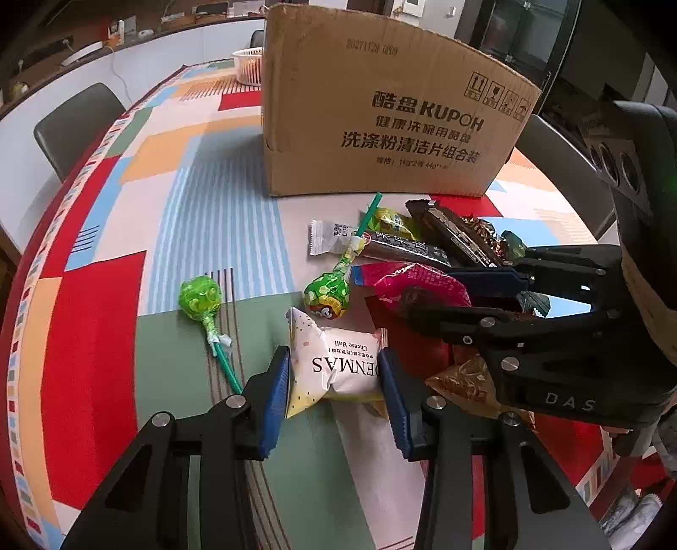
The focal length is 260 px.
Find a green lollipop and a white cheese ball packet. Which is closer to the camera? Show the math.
Green lollipop: pixel (198, 295), depth ~ 12.2 cm
White cheese ball packet: pixel (334, 363), depth ~ 10.1 cm
Depths: 10.1 < 12.2
Closer: white cheese ball packet
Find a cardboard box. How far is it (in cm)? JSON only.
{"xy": [372, 102], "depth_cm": 13.8}
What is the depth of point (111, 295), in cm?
13.3
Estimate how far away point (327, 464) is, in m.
0.107
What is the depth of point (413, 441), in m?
0.067
